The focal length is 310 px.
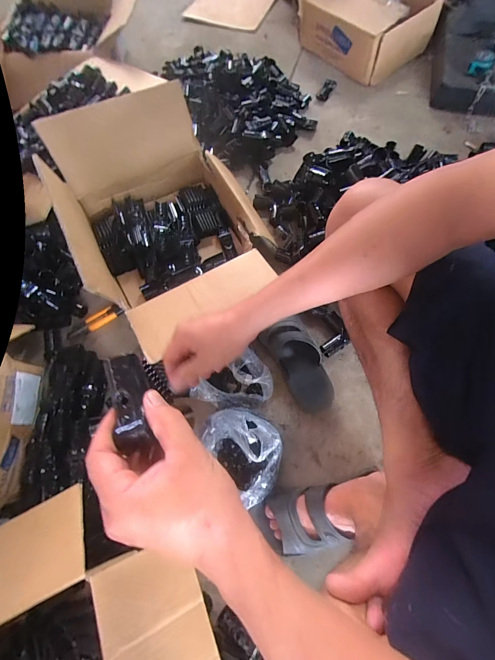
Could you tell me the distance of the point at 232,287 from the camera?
0.622 meters

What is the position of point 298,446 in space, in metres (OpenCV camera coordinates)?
(0.107, 0.243, 0.655)

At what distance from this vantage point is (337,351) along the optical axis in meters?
0.710

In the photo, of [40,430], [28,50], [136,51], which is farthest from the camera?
[136,51]

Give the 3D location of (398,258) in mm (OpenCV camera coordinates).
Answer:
(159, -76, 331)

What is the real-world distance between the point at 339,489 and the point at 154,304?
0.489 meters

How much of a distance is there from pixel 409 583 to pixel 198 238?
71.8cm

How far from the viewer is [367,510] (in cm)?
49.3

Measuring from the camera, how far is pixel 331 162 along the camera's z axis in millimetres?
725

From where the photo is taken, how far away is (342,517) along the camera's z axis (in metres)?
0.532

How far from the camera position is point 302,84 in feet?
3.336

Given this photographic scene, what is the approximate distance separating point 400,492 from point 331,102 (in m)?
1.121

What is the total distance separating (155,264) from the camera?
0.730 meters

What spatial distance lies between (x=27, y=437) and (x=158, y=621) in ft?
1.376

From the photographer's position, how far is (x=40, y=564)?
0.467 metres

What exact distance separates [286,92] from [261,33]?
0.477m

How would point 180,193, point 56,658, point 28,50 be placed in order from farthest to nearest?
1. point 28,50
2. point 180,193
3. point 56,658

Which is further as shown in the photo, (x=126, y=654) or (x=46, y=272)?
(x=46, y=272)

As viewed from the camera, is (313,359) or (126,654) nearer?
(126,654)

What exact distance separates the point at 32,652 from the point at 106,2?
84.93 inches

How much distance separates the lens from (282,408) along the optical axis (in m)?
0.674

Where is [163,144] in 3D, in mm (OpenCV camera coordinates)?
(-199, -441, 746)

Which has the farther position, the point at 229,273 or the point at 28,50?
the point at 28,50
